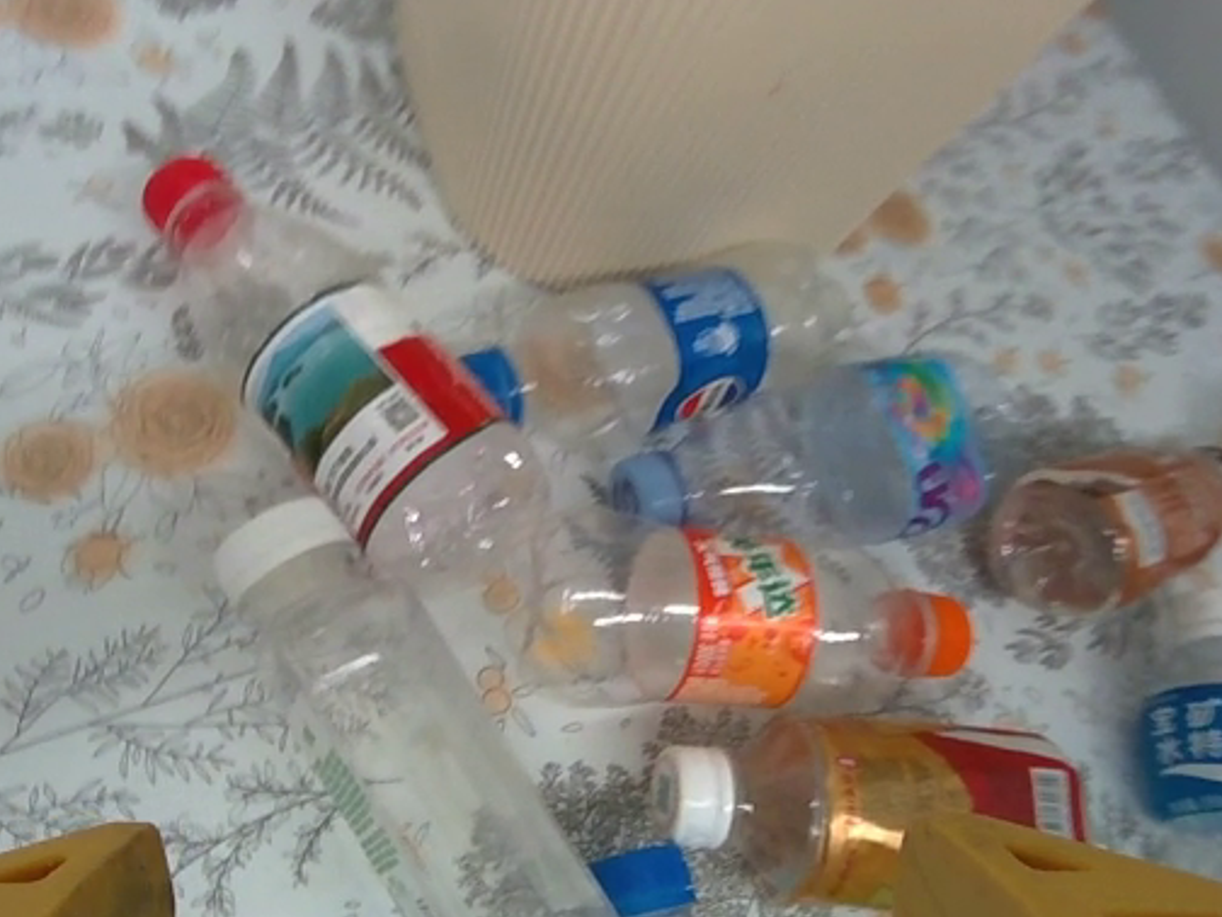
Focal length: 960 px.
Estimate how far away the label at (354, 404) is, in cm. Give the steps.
Actual size ≈ 5.5 cm
Endpoints: (296, 460), (426, 337)
Apparent size = √((426 − 296)² + (460 − 337)²) = 179 px
Depth = focal length × actual size / apparent size = 960 × 5.5 / 179 = 29.5 cm
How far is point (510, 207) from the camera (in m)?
0.362
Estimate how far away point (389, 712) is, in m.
0.254
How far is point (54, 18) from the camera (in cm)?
38.5
